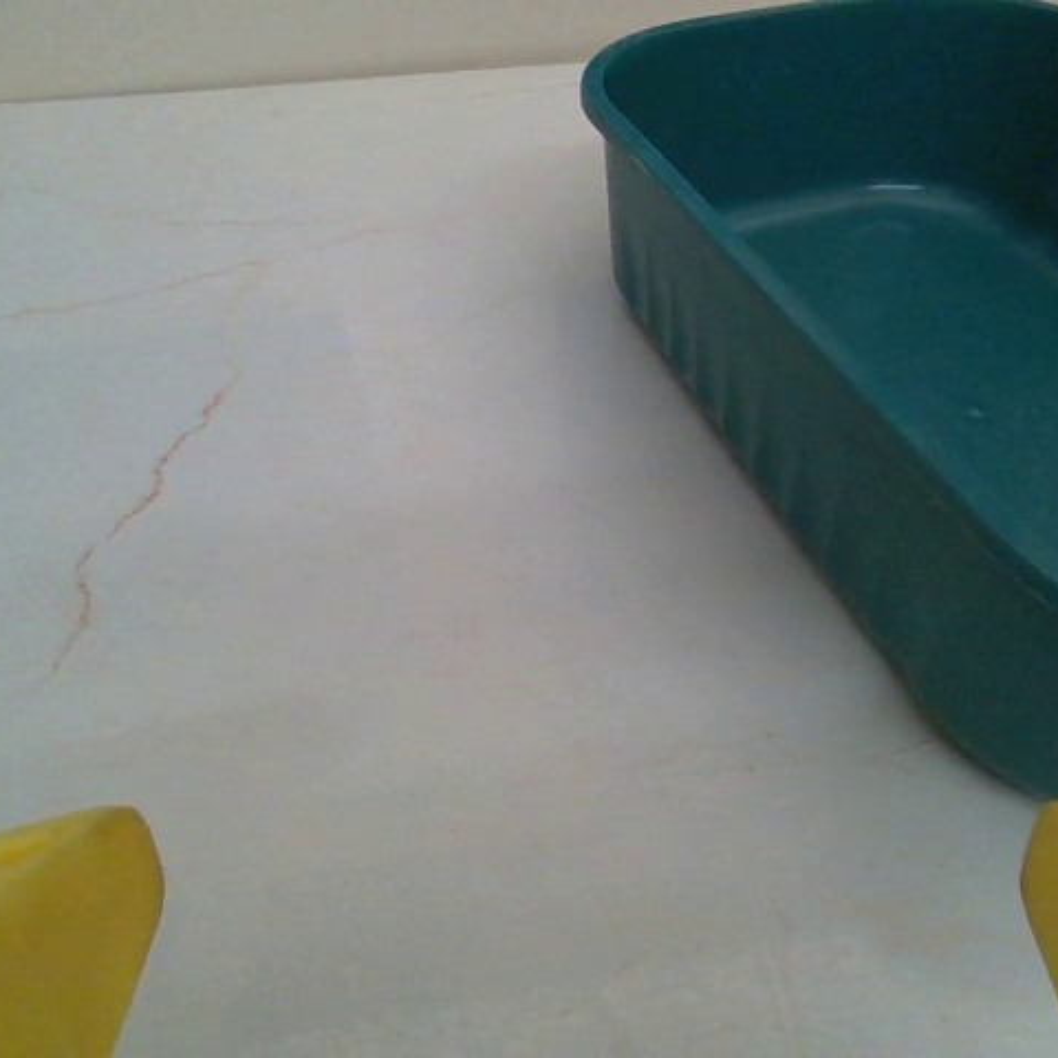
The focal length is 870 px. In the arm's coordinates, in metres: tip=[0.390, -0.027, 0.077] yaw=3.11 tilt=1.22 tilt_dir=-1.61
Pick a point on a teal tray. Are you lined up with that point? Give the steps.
Teal tray: pixel (948, 247)
Going straight down, the gripper lands at: (587, 1015)
Gap right in the image ≈ 0.122 m
Gap up in the image ≈ 0.223 m
Image right, in the arm's axes = (cos(yaw), sin(yaw)) = (cos(3.11), sin(3.11)) = (-1.000, 0.032)
Image up, in the arm's axes = (-sin(yaw), cos(yaw)) = (-0.032, -1.000)
Move = gap right × image right + gap up × image up = 0.122 × (-1.000, 0.032) + 0.223 × (-0.032, -1.000) = (-0.129, -0.219) m
Target = tip + move = (0.390, -0.027) + (-0.129, -0.219) = (0.261, -0.246) m
Length of the move = √((-0.129)² + (-0.219)²) = 0.254 m
Lined up (within 0.02 m)? 0.254 ≥ 0.02, so no
